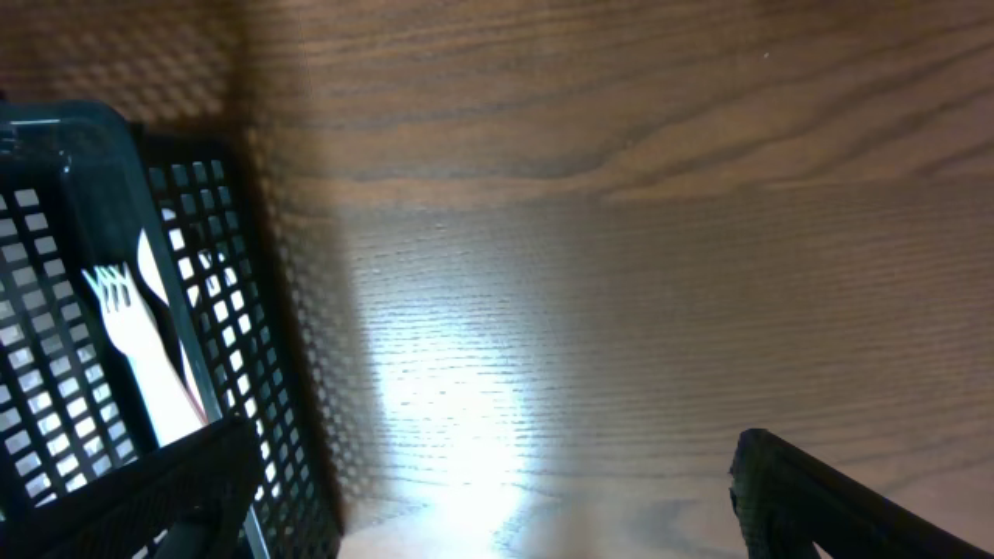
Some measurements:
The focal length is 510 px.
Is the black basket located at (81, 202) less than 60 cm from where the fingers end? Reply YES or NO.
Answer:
YES
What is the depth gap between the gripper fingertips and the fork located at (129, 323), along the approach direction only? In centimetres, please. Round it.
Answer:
16 cm
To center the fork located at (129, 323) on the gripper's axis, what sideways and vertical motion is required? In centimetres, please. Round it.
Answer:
20 cm to the left; 7 cm down
